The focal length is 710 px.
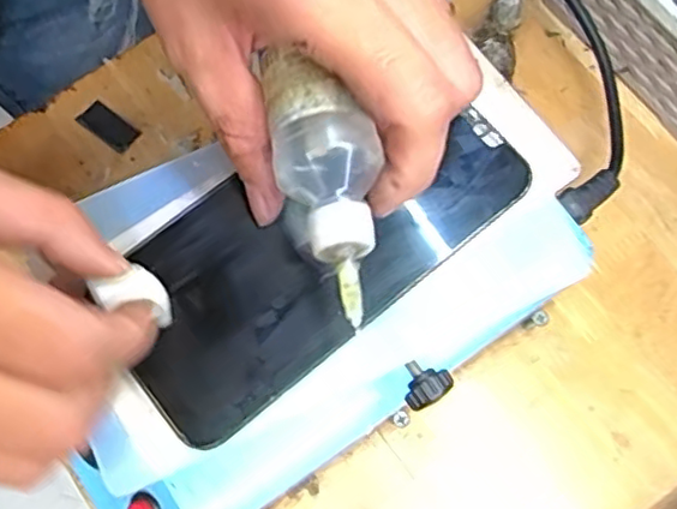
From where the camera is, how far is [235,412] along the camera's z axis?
23.9 centimetres

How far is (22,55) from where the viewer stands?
22.95 inches

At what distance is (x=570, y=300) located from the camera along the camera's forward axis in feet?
1.275

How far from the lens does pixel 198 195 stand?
26.8 centimetres

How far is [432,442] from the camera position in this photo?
14.59 inches

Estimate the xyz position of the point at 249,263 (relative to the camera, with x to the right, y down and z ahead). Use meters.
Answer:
(-0.032, 0.003, 0.256)

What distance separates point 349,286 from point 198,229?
0.247 ft

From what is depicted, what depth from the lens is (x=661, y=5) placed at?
13.99 inches

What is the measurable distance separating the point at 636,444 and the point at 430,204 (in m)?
0.192

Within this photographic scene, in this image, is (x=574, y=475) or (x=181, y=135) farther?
(x=181, y=135)

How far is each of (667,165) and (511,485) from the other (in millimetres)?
202

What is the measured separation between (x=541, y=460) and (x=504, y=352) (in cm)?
5.7

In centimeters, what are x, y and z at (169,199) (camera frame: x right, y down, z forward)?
(-6.4, -2.1, 27.1)

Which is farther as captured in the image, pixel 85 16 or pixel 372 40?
pixel 85 16

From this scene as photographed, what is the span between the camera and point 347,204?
21.7 cm

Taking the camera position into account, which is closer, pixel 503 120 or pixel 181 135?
pixel 503 120

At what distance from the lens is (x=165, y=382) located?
9.55 inches

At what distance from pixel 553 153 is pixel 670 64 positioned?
16.0 centimetres

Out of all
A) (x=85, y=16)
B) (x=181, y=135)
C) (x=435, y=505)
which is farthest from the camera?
(x=85, y=16)

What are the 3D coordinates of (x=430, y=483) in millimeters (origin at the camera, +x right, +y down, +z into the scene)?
(47, 116, 364)

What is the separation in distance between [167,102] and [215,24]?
0.725 ft

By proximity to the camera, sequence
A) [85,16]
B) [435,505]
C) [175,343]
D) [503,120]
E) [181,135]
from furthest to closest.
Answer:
[85,16] → [181,135] → [435,505] → [503,120] → [175,343]

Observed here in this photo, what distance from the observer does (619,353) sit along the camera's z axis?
0.378 m
